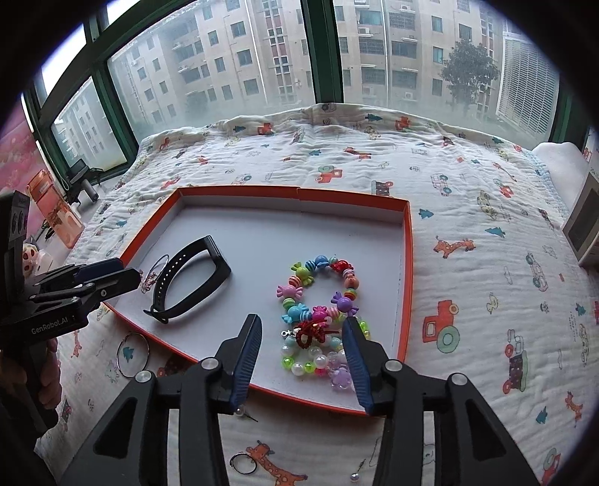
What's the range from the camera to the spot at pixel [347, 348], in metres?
0.103 m

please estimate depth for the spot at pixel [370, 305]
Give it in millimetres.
174 mm

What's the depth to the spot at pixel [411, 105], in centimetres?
35.9 cm

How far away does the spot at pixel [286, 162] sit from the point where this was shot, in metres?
0.330 m

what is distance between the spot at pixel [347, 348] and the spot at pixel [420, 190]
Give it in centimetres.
24.1 cm

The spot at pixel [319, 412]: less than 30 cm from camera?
yes

